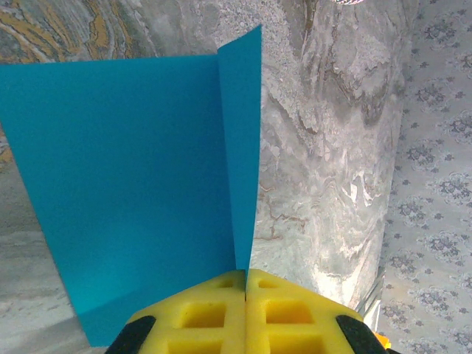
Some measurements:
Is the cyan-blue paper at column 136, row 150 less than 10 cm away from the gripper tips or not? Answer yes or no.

Yes.

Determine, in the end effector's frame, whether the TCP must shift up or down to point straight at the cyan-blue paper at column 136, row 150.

Up.

